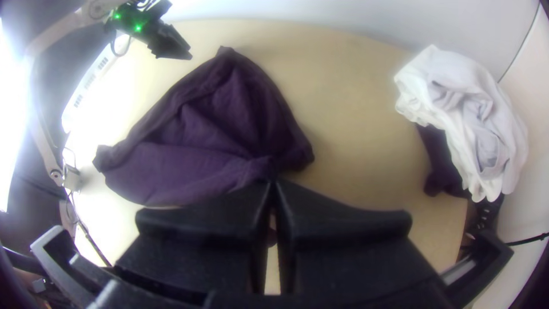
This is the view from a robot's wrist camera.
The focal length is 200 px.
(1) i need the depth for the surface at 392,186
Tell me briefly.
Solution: Estimated at 0.267 m.
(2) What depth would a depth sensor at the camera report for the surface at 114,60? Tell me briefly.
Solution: Roughly 0.595 m.
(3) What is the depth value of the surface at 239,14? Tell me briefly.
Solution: Maybe 0.622 m.
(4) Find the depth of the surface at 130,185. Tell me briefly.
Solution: It's about 0.290 m away.
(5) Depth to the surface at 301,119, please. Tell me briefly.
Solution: The camera is 0.342 m from the surface at 301,119.
